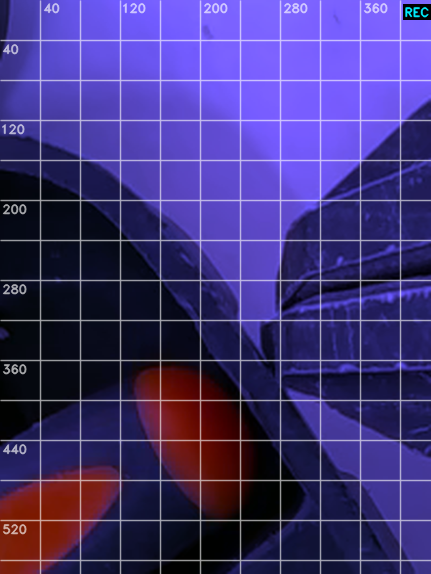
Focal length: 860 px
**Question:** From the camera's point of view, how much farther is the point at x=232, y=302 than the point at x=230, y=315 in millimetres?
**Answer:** Roughly 20 millimeters

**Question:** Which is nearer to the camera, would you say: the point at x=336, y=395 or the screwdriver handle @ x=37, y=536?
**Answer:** The point at x=336, y=395

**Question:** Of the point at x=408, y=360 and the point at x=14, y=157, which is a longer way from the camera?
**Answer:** The point at x=14, y=157

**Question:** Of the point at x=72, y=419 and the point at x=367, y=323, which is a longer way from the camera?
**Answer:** The point at x=72, y=419

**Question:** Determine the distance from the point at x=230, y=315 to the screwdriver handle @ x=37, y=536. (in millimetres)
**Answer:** Roughly 38 millimeters

